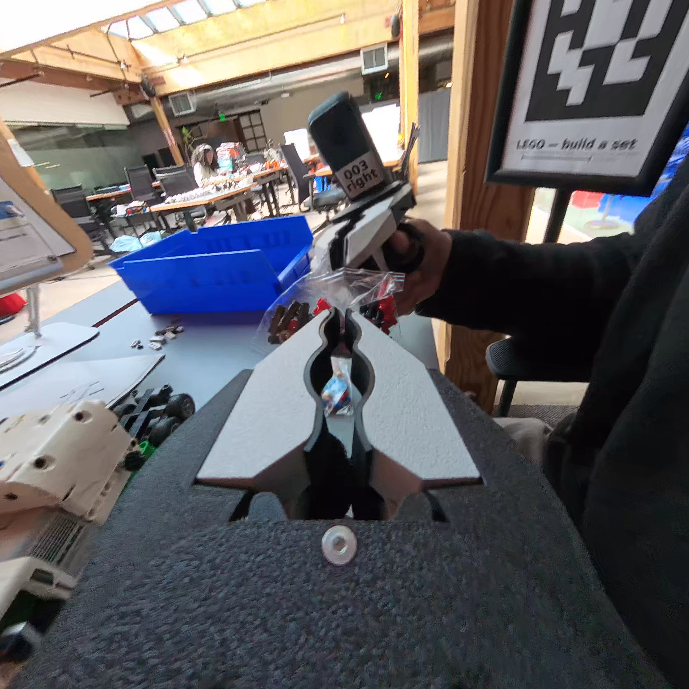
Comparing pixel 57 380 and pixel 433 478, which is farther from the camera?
pixel 57 380

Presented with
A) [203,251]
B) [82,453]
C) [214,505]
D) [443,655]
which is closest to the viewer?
[443,655]

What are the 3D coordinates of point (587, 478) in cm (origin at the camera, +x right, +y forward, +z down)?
(24.0, 28.5, 13.3)

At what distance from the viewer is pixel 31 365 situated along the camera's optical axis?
0.433 metres

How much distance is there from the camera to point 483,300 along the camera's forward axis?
1.078 feet

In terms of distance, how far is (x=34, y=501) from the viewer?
152 millimetres

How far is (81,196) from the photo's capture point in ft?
12.535

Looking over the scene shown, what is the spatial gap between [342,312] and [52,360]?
546 mm

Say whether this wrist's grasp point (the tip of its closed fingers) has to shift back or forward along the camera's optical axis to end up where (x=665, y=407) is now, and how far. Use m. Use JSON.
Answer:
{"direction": "forward", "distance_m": 0.032}

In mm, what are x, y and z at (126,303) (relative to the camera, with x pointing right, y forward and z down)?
(-456, 605, -86)

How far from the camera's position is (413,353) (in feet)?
1.095

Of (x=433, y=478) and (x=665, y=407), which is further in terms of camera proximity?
(x=665, y=407)

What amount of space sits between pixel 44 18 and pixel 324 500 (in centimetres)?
734.2

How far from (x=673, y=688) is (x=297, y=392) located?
0.868ft

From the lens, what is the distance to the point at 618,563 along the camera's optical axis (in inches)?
7.58

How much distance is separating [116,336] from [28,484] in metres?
0.414

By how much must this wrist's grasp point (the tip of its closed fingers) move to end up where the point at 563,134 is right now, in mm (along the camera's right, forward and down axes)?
(332, 286, -304)

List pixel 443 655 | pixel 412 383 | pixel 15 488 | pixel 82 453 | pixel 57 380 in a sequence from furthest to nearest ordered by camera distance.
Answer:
1. pixel 57 380
2. pixel 82 453
3. pixel 15 488
4. pixel 412 383
5. pixel 443 655

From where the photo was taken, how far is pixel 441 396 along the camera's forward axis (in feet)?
0.282

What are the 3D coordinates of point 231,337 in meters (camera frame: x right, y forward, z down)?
(-0.166, 0.426, -0.011)

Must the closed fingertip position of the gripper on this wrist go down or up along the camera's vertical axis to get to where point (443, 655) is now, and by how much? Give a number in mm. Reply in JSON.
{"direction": "down", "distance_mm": 56}

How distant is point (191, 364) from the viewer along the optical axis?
1.256ft

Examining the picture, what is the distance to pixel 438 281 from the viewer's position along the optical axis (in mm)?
312

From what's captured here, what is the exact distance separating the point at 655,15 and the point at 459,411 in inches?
22.25

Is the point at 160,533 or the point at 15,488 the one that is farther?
the point at 15,488

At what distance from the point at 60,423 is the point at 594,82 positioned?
2.236ft

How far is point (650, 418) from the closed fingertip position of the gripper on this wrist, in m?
0.219
